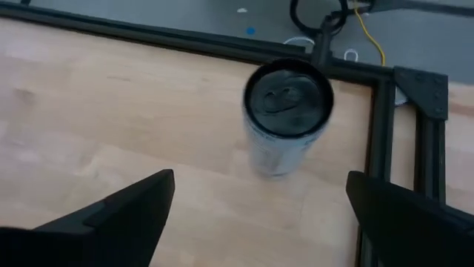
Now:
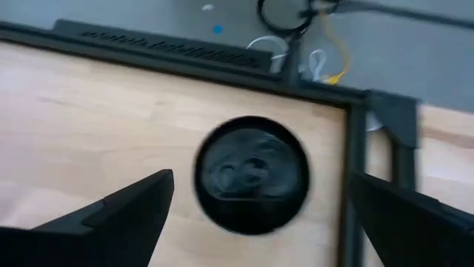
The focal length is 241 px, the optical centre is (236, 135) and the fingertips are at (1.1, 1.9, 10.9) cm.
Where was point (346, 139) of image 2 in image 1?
[372, 112]
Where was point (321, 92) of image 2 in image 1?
[349, 70]
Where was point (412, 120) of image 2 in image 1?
[438, 94]
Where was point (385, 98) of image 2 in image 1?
[412, 74]
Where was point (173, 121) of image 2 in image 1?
[215, 94]
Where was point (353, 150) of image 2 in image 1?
[378, 122]
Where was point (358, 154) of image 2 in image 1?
[383, 126]
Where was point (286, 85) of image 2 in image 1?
[317, 64]
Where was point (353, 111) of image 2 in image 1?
[380, 87]
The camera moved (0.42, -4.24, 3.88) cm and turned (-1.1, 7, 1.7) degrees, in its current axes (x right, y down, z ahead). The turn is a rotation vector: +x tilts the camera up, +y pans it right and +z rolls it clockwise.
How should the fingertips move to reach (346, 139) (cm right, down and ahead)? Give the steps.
In image 1: (372, 112)
Lens distortion: small
Corrected for the turn = (372, 112) rotated by (1.1, -7, -1.7) degrees = (335, 105)
Parallax in y = 105 - 139 = -34 px
Pixels from centre = 105 - 135 = -30 px
Depth = (focal length × move down - pixels from centre × move ahead) / parallax = (241 × (-4.24) - (-30) × 3.88) / (-34) = (-1021.84 - (-116.4)) / (-34) = -905.44 / (-34) = 26.6 cm
Right of the camera ≈ 12.3 cm
Down from the camera ≈ 0.4 cm
Offset = (right, down, depth) - fingertips = (12.3, 0.4, 26.6) - (1.1, 1.9, 10.9) = (11.2, -1.5, 15.7) cm
Is that point where the fingertips would close? no
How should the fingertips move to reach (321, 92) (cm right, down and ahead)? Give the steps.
In image 1: (349, 70)
Lens distortion: small
Corrected for the turn = (349, 70) rotated by (1.1, -7, -1.7) degrees = (313, 65)
Parallax in y = 65 - 92 = -27 px
Pixels from centre = 65 - 135 = -70 px
Depth = (focal length × move down - pixels from centre × move ahead) / parallax = (241 × (-4.24) - (-70) × 3.88) / (-27) = (-1021.84 - (-271.6)) / (-27) = -750.24 / (-27) = 27.8 cm
Right of the camera = (x - centre x) × depth / focal length = (321 - 236) × 27.8 / 241 = 9.8 cm
Down from the camera = (y - centre y) × depth / focal length = (92 - 135) × 27.8 / 241 = -5.0 cm
Offset = (right, down, depth) - fingertips = (9.8, -5.0, 27.8) - (1.1, 1.9, 10.9) = (8.7, -6.9, 16.9) cm
Is that point where the fingertips would close? no
